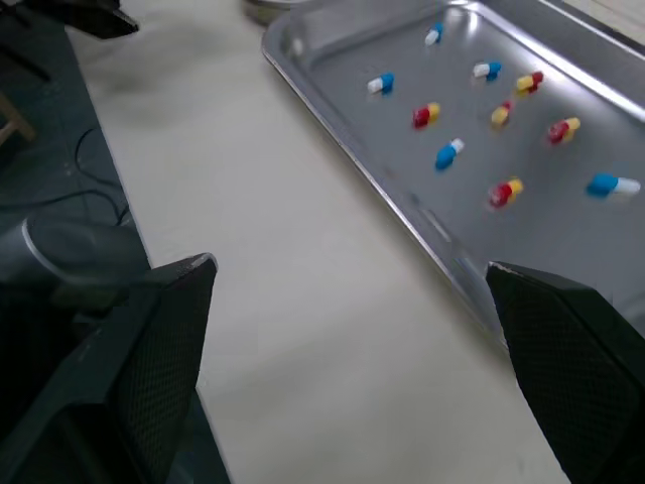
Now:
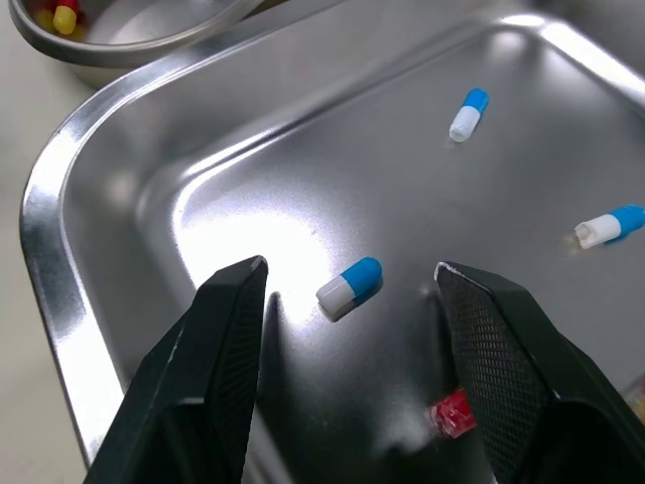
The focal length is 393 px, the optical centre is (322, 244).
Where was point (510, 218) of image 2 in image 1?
[452, 71]
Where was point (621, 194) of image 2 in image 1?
[504, 66]
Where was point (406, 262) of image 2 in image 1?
[405, 82]
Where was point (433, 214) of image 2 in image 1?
[418, 69]
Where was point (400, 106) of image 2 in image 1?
[406, 33]
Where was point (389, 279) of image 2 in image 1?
[398, 87]
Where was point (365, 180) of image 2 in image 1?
[389, 58]
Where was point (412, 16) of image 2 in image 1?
out of view
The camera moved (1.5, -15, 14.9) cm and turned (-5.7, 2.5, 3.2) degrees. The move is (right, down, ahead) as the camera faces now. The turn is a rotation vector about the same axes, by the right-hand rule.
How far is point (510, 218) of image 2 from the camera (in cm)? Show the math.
In image 1: (452, 71)
Lens distortion: small
With the camera's turn undone = (452, 71) rotated by (5.7, -2.5, -3.2) degrees = (428, 18)
Disparity in y = 18 - 218 = -200 px
Pixels from centre = 18 - 244 = -226 px
Depth = (focal length × move down - pixels from centre × move ahead) / disparity = (393 × (-15) - (-226) × 14.9) / (-200) = (-5895 - (-3367.4)) / (-200) = -2527.6 / (-200) = 12.6 cm
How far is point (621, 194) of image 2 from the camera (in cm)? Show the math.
In image 1: (504, 66)
Lens distortion: too large to triangulate
Depth ≈ 12.8 cm
